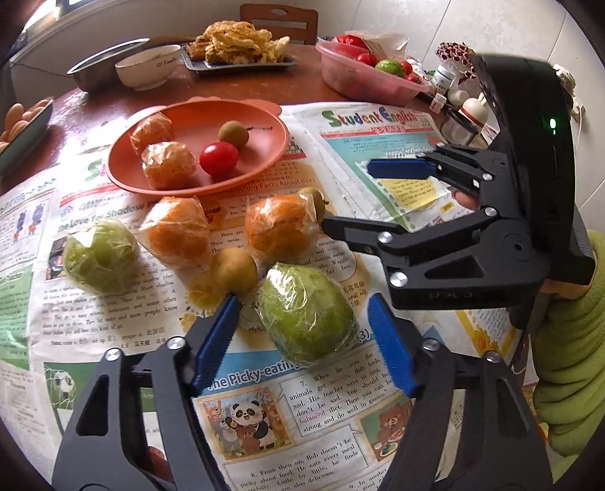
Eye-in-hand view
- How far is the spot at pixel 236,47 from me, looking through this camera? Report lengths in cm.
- Around 29.9 cm.
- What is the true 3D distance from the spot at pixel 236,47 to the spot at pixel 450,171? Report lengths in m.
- Around 0.412 m.
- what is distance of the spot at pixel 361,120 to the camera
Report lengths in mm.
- The camera is 269 mm from the spot at pixel 361,120.
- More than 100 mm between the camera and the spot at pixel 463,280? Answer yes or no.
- No.
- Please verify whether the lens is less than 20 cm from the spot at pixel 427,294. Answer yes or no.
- Yes.
